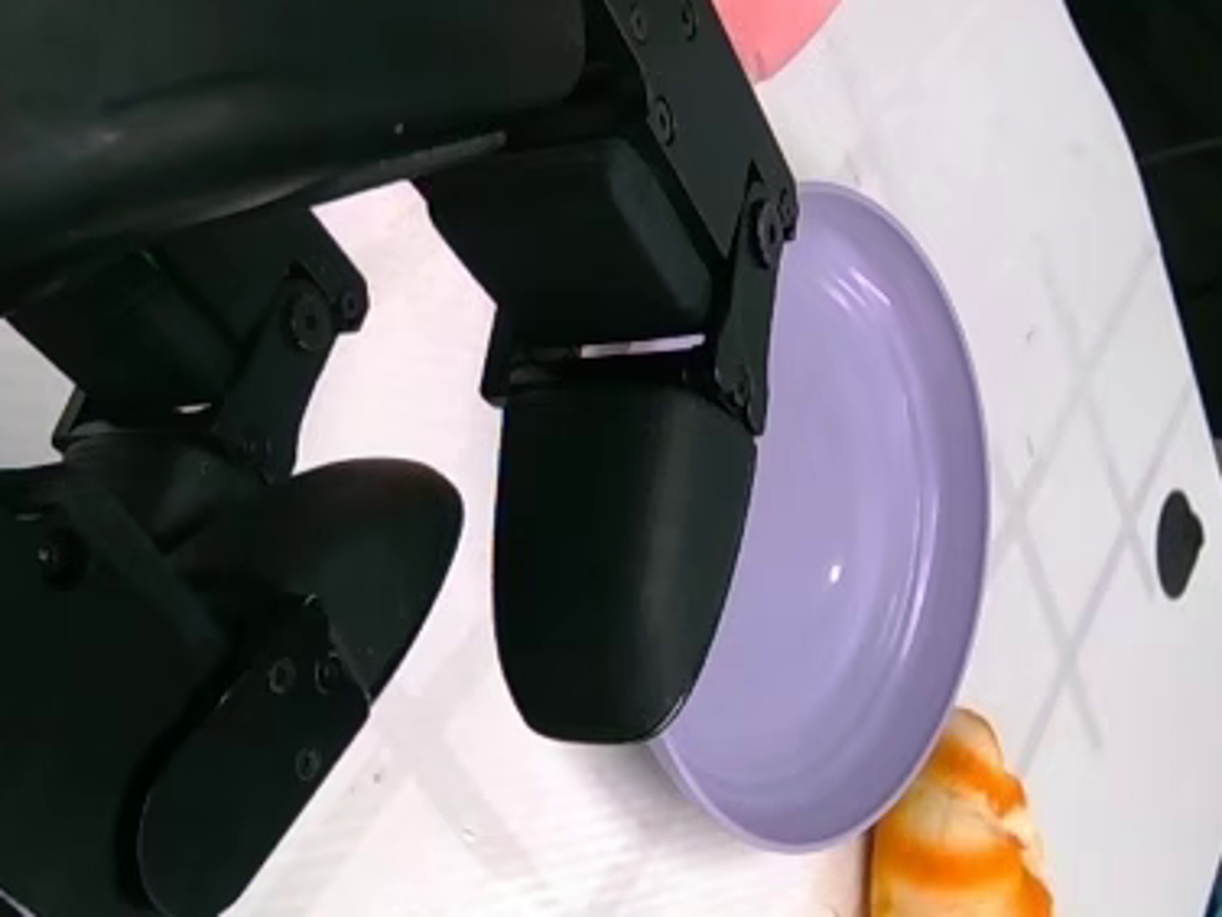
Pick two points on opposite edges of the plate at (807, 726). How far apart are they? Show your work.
Actual span: about 20.2 cm
Edge pixels: (772, 848), (927, 260)
Apparent span = sqrt((927 - 772)^2 + (848 - 260)^2) = 608 px
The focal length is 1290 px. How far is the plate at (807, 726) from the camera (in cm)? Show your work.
Distance = focal length * actual span / apparent span = 1290 * 20.2 / 608 = 42.9 cm
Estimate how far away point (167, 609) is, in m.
0.093
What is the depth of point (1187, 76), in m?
0.866
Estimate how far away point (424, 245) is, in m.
0.306
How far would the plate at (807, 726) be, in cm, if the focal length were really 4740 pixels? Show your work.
Distance = focal length * actual span / apparent span = 4740 * 20.2 / 608 = 157.5 cm
